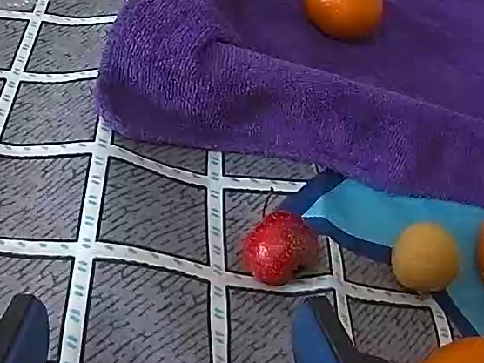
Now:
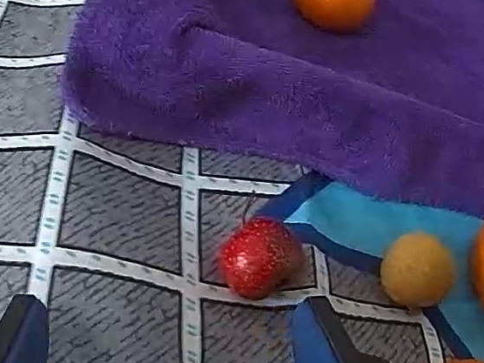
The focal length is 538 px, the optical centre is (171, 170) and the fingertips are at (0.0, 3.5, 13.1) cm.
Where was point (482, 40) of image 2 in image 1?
out of view
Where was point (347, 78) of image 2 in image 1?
[357, 84]
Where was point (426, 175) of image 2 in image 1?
[434, 171]
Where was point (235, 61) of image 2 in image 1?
[252, 71]
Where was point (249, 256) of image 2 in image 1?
[269, 245]
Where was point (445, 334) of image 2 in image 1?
[453, 316]
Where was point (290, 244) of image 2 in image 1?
[307, 235]
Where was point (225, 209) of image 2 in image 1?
[247, 206]
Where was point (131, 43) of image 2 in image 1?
[158, 57]
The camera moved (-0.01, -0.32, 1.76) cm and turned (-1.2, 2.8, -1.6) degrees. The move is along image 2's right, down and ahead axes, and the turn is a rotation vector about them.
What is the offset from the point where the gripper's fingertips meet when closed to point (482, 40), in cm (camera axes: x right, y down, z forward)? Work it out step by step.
Same point in image 1: out of view, so can't triangulate
Depth by eye: about 27.5 cm
Right of the camera: about 18.6 cm
Down from the camera: about -7.8 cm
From the fingertips = (right, down, depth) - fingertips = (18.6, -7.8, 27.5) - (0.0, 3.5, 13.1) = (18.6, -11.3, 14.4) cm
Would the fingertips close on that exact spot? no
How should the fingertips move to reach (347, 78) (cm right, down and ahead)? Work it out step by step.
Same point in image 1: (357, 84)
Lens distortion: too large to triangulate
Depth by eye: about 16.4 cm
Right of the camera: about 5.6 cm
Down from the camera: about -3.0 cm
From the fingertips = (right, down, depth) - fingertips = (5.6, -3.0, 16.4) - (0.0, 3.5, 13.1) = (5.6, -6.5, 3.3) cm
Would the fingertips close on that exact spot? no
